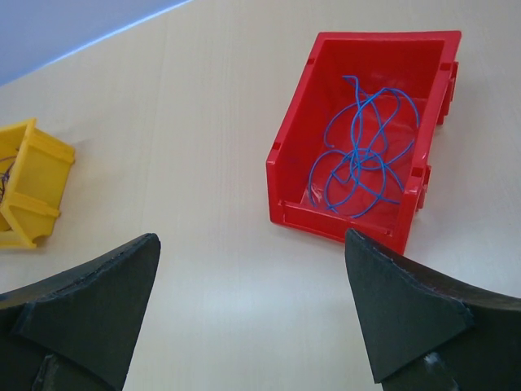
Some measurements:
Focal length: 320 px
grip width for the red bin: 12 centimetres
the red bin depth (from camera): 30 centimetres
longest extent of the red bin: 18 centimetres
